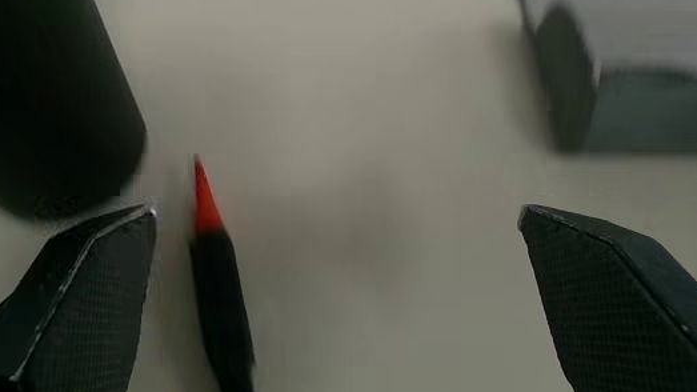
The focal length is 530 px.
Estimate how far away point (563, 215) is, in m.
0.091
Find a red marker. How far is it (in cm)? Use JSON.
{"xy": [227, 338], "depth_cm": 15.1}
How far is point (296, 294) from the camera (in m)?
0.163
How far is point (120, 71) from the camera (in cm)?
16.6
